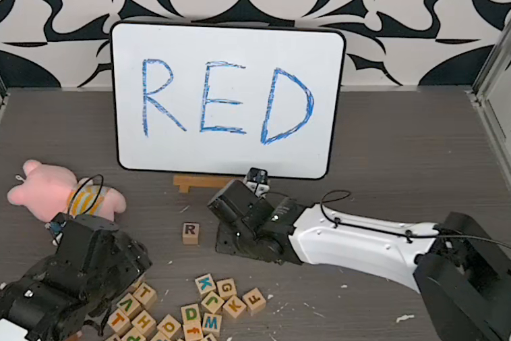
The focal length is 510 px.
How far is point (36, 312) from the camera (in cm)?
54.6
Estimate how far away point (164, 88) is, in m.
0.946
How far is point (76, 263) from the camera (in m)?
0.600
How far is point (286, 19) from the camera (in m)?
1.131
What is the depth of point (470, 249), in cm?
53.9
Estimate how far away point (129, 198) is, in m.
1.030
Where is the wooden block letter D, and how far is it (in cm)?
(191, 315), 86.2 cm
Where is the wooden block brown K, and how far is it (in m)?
(234, 306), 0.872 m
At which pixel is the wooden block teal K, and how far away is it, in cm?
(205, 283), 89.9 cm
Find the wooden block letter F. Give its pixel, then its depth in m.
(254, 299), 0.878 m
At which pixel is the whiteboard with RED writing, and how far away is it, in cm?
(190, 98), 95.5 cm
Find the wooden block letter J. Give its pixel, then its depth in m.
(212, 302), 0.876 m
